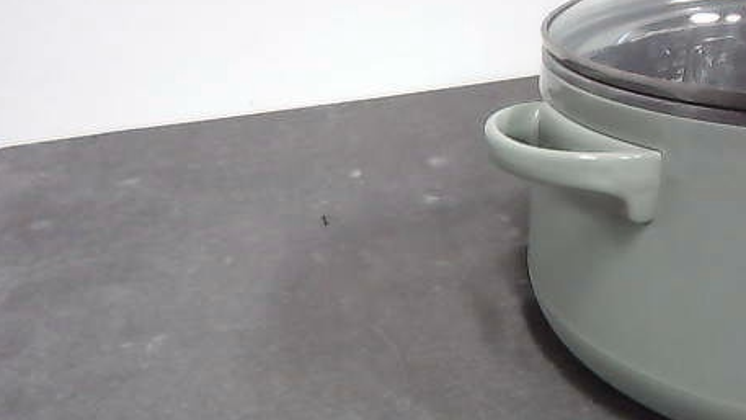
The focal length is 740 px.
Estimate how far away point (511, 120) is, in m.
0.285
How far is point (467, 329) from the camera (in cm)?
38.4
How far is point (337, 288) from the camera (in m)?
0.434
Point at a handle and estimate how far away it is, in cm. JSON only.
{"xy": [621, 170], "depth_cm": 24.0}
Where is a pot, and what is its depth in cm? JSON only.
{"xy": [712, 146], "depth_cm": 22.3}
